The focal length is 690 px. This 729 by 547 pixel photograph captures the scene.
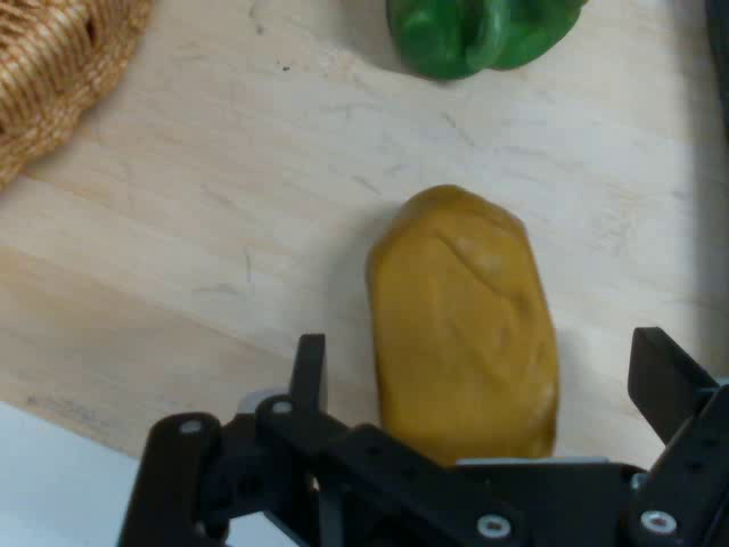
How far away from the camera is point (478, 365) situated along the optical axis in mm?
167

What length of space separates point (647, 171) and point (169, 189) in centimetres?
16.8

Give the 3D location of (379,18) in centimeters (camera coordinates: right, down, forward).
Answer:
(0.5, -9.5, 26.0)

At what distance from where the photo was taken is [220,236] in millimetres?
235

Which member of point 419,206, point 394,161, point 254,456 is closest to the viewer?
point 254,456

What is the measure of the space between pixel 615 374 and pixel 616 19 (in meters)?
0.135

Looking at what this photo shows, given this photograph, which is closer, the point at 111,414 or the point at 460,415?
the point at 460,415

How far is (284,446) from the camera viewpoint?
127 millimetres

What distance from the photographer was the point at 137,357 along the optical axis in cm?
22.3

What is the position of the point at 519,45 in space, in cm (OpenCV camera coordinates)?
(5.4, -8.0, 24.3)

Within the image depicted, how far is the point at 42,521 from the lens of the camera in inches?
8.24

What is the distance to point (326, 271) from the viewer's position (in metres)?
0.232

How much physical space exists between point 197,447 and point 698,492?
8.0 cm

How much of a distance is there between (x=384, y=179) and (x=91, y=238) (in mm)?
101

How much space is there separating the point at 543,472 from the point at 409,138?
0.154 meters

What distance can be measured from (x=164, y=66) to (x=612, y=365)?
0.616ft

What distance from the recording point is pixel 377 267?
0.180 metres

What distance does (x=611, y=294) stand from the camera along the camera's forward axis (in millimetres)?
233

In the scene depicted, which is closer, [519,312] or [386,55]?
[519,312]

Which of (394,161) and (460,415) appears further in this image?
(394,161)

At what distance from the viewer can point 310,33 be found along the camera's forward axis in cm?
25.7

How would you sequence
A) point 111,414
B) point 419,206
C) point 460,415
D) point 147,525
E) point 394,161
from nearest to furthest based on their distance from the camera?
point 147,525 → point 460,415 → point 419,206 → point 111,414 → point 394,161

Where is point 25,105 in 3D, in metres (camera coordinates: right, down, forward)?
(-0.102, -0.050, 0.208)
